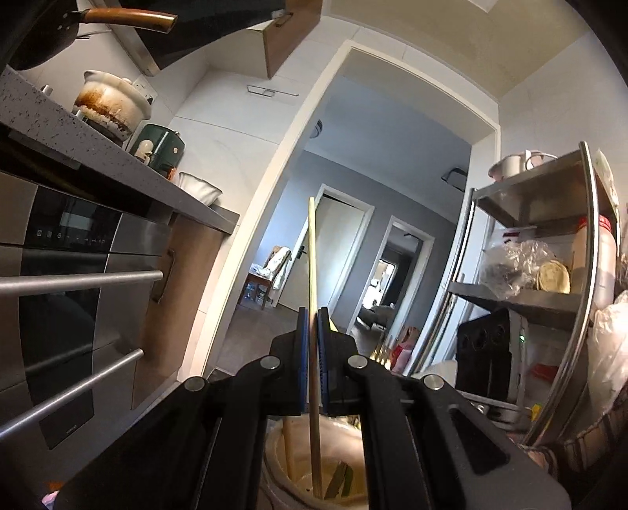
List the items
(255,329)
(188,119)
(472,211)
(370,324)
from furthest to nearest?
(370,324), (255,329), (188,119), (472,211)

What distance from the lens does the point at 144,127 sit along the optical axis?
73.1 cm

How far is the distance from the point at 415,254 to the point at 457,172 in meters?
1.93

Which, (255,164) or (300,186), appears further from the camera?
(300,186)

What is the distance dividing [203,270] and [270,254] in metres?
2.59

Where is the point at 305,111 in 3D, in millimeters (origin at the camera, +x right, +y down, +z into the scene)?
(-24, -679, 971)

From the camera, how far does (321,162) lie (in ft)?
12.22

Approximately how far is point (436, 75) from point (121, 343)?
1911 mm

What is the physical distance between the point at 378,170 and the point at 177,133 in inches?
131.30

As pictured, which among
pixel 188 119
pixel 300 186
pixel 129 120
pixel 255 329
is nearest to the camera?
pixel 129 120

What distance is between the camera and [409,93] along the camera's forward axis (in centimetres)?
120.4

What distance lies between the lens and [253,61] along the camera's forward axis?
33.43 inches

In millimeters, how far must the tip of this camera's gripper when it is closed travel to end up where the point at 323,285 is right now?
3722

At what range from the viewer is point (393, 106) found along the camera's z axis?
210.1cm

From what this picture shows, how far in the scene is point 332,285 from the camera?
3.83m

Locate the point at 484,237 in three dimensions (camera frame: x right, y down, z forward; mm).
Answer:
(905, -105, 1023)

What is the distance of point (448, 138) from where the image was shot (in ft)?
6.98

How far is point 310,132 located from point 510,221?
3.604ft

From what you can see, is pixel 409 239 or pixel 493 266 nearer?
pixel 493 266

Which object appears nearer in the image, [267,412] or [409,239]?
[267,412]

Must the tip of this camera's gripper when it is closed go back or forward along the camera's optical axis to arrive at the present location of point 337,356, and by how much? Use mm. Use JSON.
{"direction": "back", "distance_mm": 46}

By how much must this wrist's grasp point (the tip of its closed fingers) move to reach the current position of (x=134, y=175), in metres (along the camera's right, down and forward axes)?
(-0.269, -0.161, 0.150)

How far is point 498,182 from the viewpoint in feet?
2.03

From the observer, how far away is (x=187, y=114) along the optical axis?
0.95 metres

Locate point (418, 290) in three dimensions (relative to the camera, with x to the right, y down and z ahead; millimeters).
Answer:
(1849, 563, 3833)

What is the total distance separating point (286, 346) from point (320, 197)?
148.68 inches

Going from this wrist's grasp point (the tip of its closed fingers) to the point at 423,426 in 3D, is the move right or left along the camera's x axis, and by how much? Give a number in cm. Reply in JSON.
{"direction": "right", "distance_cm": 3.4}
